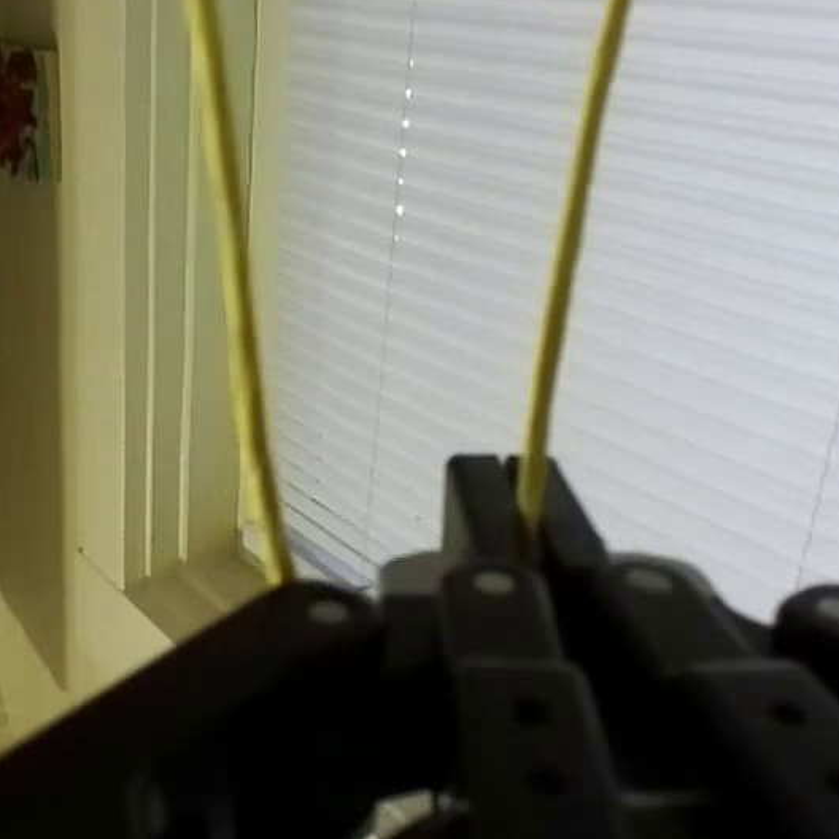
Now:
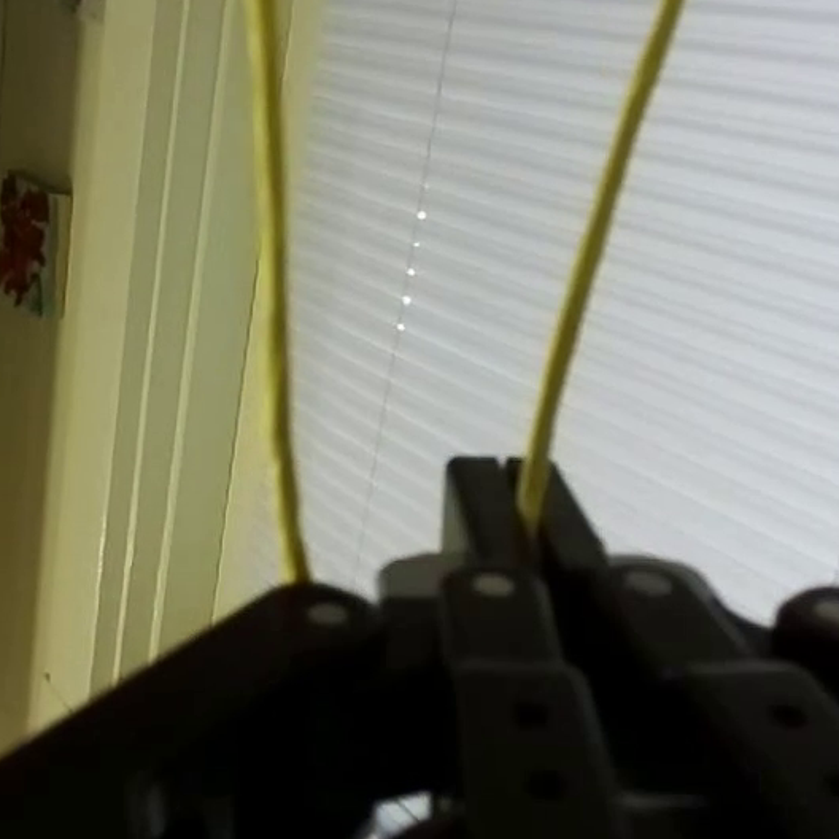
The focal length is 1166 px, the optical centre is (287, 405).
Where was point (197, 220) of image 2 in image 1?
[188, 52]
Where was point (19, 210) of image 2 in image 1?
[6, 76]
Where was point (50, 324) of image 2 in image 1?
[48, 189]
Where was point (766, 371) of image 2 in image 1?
[788, 77]
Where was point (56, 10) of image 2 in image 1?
out of view
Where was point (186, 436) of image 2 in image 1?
[197, 282]
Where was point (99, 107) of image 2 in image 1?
out of view
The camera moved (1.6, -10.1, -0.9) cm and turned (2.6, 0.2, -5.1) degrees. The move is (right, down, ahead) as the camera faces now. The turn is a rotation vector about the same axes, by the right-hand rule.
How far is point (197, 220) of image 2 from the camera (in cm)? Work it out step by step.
Same point in image 1: (188, 52)
Lens distortion: small
With the camera's turn undone = (188, 52) rotated by (-2.6, -0.2, 5.1) degrees = (214, 101)
Disparity in y = 101 - 220 = -119 px
Pixels from centre = 101 - 405 = -304 px
Depth = (focal length × move down - pixels from centre × move ahead) / disparity = (1166 × (-10.1) - (-304) × (-0.9)) / (-119) = (-11776.6 - 273.6) / (-119) = -12050.2 / (-119) = 101.3 cm
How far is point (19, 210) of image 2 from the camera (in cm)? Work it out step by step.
Same point in image 1: (6, 76)
Lens distortion: small
With the camera's turn undone = (6, 76) rotated by (-2.6, -0.2, 5.1) degrees = (33, 109)
Disparity in y = 109 - 210 = -101 px
Pixels from centre = 109 - 405 = -296 px
Depth = (focal length × move down - pixels from centre × move ahead) / disparity = (1166 × (-10.1) - (-296) × (-0.9)) / (-101) = (-11776.6 - 266.4) / (-101) = -12043 / (-101) = 119.2 cm
